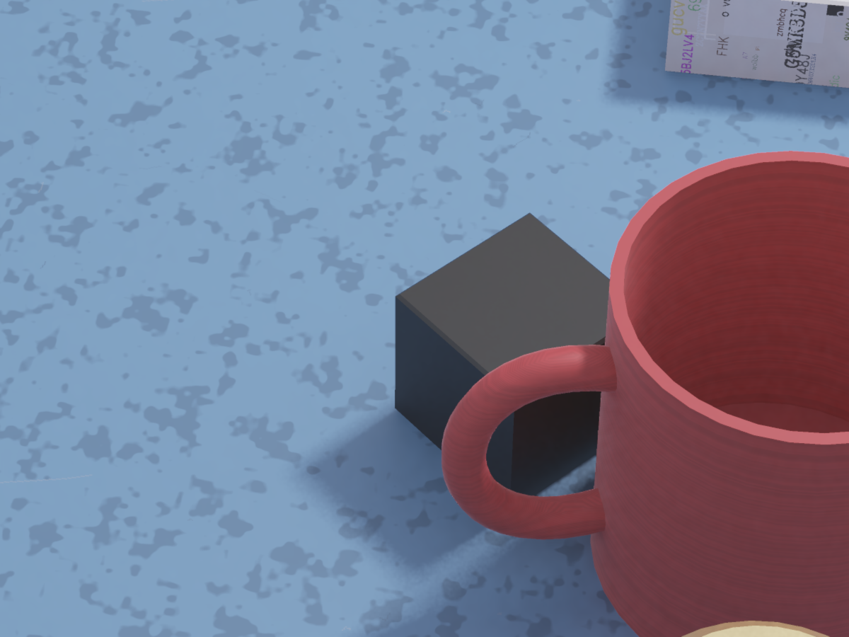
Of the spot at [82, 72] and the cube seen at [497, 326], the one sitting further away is the spot at [82, 72].
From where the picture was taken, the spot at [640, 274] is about 69.7 cm away.
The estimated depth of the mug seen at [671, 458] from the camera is 66.5 cm.
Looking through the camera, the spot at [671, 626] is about 70.4 cm away.
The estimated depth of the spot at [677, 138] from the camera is 82.4 cm.
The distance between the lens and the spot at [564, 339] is 72.1 cm.
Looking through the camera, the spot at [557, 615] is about 72.1 cm away.
